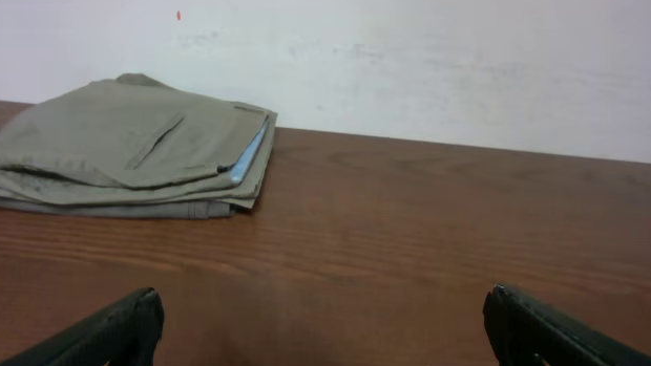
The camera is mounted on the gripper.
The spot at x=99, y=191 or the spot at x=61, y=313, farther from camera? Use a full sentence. From the camera's viewpoint, the farther of the spot at x=99, y=191 and the spot at x=61, y=313 is the spot at x=99, y=191.
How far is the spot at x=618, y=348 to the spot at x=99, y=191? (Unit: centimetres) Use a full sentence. The real-world distance between the spot at x=618, y=348 and the spot at x=99, y=191 is approximately 40.4 cm.
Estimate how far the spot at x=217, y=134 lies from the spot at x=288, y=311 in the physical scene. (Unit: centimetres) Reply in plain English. Straight-line distance, the spot at x=288, y=311 to the spot at x=217, y=134: 26.2 cm.
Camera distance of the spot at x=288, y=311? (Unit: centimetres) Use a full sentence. Looking through the camera, the spot at x=288, y=311 is about 28.4 cm away.
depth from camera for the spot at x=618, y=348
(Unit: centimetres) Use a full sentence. The picture puts the spot at x=618, y=348 at a depth of 6.4 cm.
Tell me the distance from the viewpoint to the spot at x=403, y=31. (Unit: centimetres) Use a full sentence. Measured from the camera, the spot at x=403, y=31 is 52.6 cm away.
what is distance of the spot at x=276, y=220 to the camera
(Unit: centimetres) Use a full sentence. The depth of the spot at x=276, y=220 is 38.5 cm.
